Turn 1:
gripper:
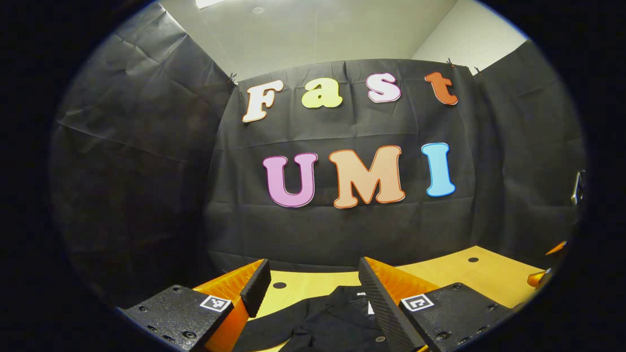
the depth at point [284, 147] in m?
0.914

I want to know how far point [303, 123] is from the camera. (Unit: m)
0.908

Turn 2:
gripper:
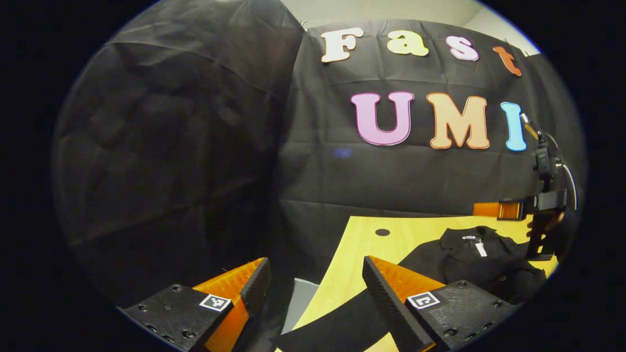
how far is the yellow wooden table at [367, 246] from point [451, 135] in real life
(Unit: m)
0.661

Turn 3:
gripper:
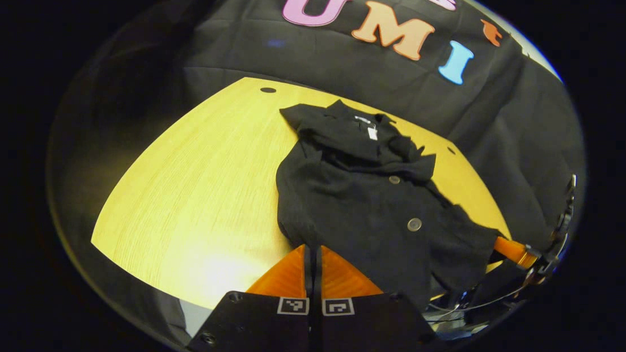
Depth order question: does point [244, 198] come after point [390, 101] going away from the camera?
No.

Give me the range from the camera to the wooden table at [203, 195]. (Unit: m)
0.195

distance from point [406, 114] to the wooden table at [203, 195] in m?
0.886

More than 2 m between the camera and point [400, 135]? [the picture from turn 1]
No.

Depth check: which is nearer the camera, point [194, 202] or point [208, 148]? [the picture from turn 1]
point [194, 202]

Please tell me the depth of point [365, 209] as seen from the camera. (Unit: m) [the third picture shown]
0.249

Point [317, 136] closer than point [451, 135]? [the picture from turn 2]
No.

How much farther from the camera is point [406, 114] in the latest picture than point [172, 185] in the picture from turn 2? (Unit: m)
0.464

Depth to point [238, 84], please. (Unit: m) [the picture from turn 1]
1.099

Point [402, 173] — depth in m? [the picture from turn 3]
0.320

